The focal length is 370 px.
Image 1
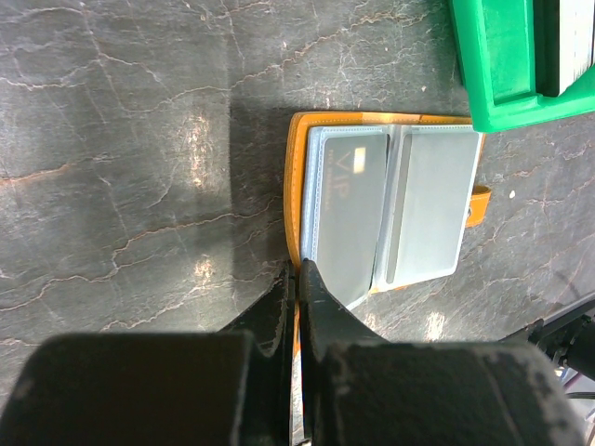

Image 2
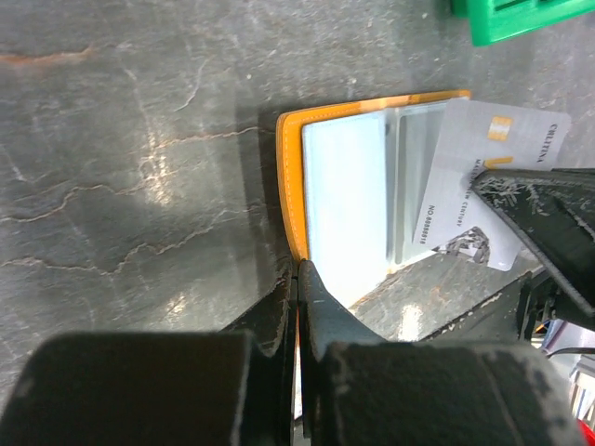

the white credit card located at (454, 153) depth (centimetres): 18.7
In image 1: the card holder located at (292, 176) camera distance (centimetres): 13.2
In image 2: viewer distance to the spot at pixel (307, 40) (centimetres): 15.3
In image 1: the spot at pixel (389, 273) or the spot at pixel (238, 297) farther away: spot at pixel (389, 273)
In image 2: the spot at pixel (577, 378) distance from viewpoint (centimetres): 75.6
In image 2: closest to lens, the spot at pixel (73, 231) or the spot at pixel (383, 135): spot at pixel (73, 231)
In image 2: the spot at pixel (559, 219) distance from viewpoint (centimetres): 17.1
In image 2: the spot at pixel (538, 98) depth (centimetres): 31.5
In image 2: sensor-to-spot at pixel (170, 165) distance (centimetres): 12.9
